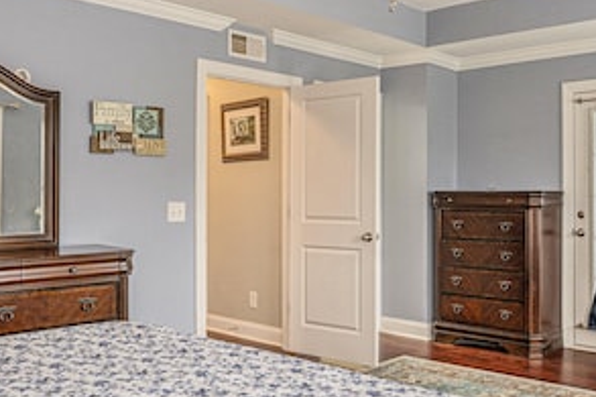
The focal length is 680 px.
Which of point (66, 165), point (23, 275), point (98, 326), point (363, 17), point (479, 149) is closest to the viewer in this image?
point (98, 326)

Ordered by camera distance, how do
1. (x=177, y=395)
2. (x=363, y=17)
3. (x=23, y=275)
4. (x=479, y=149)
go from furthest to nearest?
(x=479, y=149) > (x=363, y=17) > (x=23, y=275) > (x=177, y=395)

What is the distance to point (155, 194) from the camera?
13.8ft

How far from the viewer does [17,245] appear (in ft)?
11.7

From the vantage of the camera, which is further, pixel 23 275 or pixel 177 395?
pixel 23 275

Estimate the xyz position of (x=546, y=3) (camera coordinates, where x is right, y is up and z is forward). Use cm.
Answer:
(168, 132, 442)

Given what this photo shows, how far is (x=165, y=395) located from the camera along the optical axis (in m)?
1.59

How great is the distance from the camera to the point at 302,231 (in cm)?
504

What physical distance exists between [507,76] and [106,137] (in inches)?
123

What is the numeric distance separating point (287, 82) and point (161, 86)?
1.03 meters

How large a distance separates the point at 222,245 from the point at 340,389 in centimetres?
429

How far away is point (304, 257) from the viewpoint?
16.5ft

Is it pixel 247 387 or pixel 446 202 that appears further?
pixel 446 202

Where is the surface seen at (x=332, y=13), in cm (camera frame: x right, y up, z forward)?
(23, 118, 433)

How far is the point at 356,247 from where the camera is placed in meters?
4.68

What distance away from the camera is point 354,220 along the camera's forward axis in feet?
15.4

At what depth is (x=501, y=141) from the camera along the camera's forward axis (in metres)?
5.36

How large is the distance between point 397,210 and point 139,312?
7.79 feet

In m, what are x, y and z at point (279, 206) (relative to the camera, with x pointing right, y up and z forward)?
(-0.13, -0.06, 5.35)

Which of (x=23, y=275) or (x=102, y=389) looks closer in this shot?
(x=102, y=389)

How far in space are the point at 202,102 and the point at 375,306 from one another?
1.76m

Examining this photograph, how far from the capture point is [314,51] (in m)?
5.07

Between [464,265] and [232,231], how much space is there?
1.94 m
